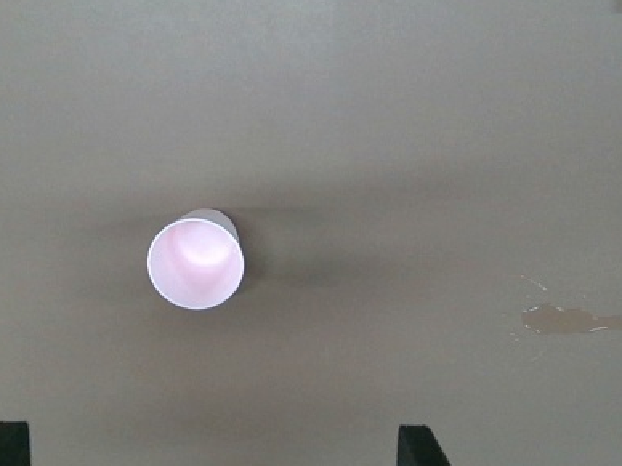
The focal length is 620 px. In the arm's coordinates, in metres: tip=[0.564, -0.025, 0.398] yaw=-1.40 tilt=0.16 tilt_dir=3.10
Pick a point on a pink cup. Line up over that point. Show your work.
Pink cup: at (196, 260)
Going straight down, the gripper lands at: (259, 165)
Gap right in the picture ≈ -0.057 m
Gap up in the picture ≈ -0.082 m
Picture right, in the arm's axes = (cos(yaw), sin(yaw)) = (cos(-1.40), sin(-1.40)) = (0.170, -0.985)
Picture up, in the arm's axes = (-sin(yaw), cos(yaw)) = (0.985, 0.170)
Move = gap right × picture right + gap up × picture up = -0.057 × (0.170, -0.985) + (-0.082) × (0.985, 0.170) = (-0.090, 0.042) m
Goal = tip + move = (0.564, -0.025) + (-0.090, 0.042) = (0.474, 0.017) m
Length of the move = √((-0.090)² + 0.042²) = 0.099 m
Lined up before moving (within 0.02 m)? 0.099 ≥ 0.02, so no
